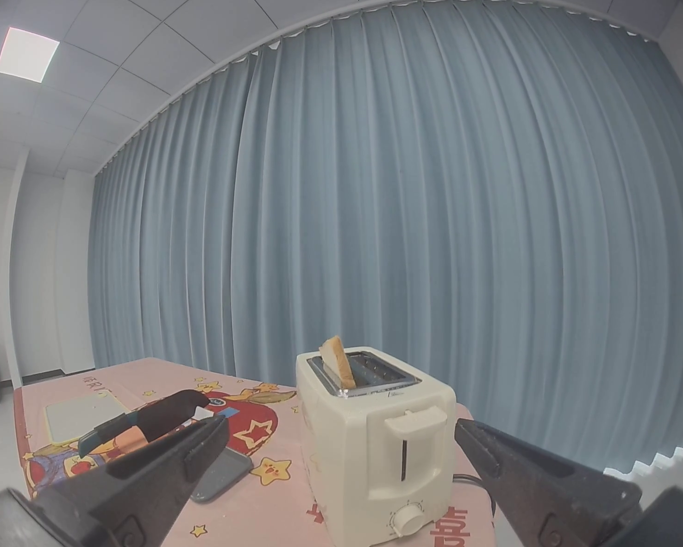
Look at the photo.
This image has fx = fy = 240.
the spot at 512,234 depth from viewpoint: 34.2 in
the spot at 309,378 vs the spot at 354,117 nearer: The spot at 309,378
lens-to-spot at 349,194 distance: 44.3 in
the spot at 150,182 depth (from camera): 69.5 in
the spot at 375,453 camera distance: 6.2 in
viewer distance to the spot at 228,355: 50.2 in
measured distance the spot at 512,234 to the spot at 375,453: 40.6 in
